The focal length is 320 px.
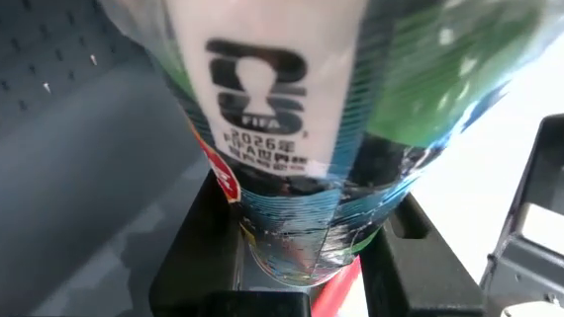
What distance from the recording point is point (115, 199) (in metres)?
0.253

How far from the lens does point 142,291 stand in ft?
0.722

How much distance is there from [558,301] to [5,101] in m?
0.597

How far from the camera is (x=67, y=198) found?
0.817ft

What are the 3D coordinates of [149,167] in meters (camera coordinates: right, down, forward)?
(-0.112, 0.008, 0.273)

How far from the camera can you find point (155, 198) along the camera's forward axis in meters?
0.258

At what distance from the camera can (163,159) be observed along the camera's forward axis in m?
0.279

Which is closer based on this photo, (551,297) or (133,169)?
(133,169)

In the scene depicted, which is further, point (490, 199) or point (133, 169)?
point (490, 199)

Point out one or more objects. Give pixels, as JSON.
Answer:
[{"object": "can", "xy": [291, 122]}]

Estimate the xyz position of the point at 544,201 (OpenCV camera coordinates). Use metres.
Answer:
(0.331, 0.055, 0.418)

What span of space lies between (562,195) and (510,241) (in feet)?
0.338

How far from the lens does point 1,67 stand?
0.821 feet

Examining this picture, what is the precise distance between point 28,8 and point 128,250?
0.205 m

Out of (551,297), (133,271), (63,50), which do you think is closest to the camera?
(133,271)

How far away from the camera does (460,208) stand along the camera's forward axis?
43.1 cm

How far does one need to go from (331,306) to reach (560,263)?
31.0cm

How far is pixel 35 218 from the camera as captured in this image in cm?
23.6
